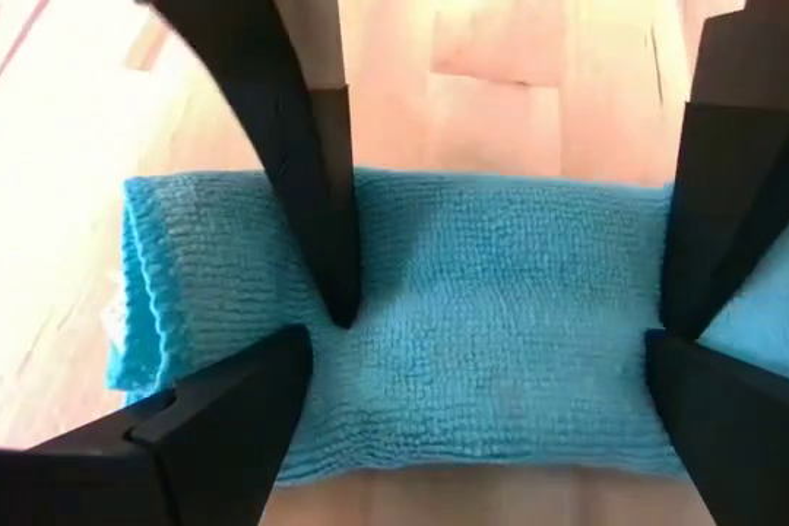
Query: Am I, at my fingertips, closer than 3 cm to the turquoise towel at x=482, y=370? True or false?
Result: True.
